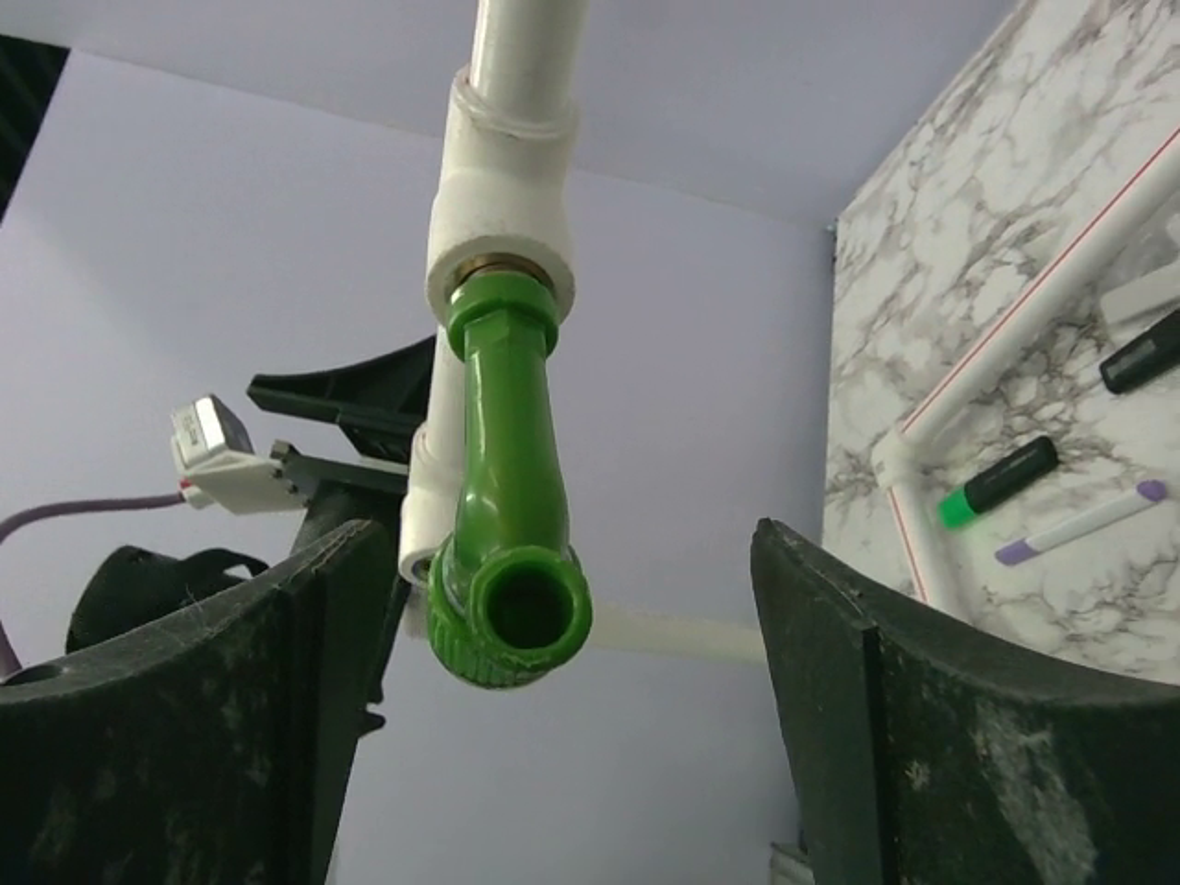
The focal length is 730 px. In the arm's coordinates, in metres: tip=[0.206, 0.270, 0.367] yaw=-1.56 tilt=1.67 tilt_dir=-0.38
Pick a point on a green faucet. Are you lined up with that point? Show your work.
Green faucet: at (507, 480)
Where the gripper would land if lowered straight down: right of the image
Gap right in the image ≈ 0.012 m, after correcting for the viewing angle (in raw pixels, the point is left of the landing spot)
Gap up in the image ≈ 0.000 m
Image right, in the arm's axes = (cos(yaw), sin(yaw)) = (cos(-1.56), sin(-1.56)) = (0.011, -1.000)
Image up, in the arm's axes = (-sin(yaw), cos(yaw)) = (1.000, 0.011)
Move = gap right · image right + gap up · image up = 0.012 · (0.011, -1.000) + 0.000 · (1.000, 0.011) = (0.000, -0.012) m
Target = tip + move = (0.206, 0.270) + (0.000, -0.012) = (0.206, 0.258) m
Length of the move = √(0.000² + (-0.012)²) = 0.012 m
Lined up (within 0.02 m)? 0.012 < 0.02, so yes
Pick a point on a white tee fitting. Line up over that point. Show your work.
White tee fitting: at (502, 222)
Where the gripper would land if lowered straight down: right of the image
Gap right in the image ≈ 0.046 m, after correcting for the viewing angle (in raw pixels, the point is left of the landing spot)
Gap up in the image ≈ 0.075 m
Image right, in the arm's axes = (cos(yaw), sin(yaw)) = (cos(-1.56), sin(-1.56)) = (0.011, -1.000)
Image up, in the arm's axes = (-sin(yaw), cos(yaw)) = (1.000, 0.011)
Move = gap right · image right + gap up · image up = 0.046 · (0.011, -1.000) + 0.075 · (1.000, 0.011) = (0.076, -0.045) m
Target = tip + move = (0.206, 0.270) + (0.076, -0.045) = (0.282, 0.225) m
Length of the move = √(0.076² + (-0.045)²) = 0.088 m
Lined up to begin with (within 0.02 m)? 0.088 ≥ 0.02, so no
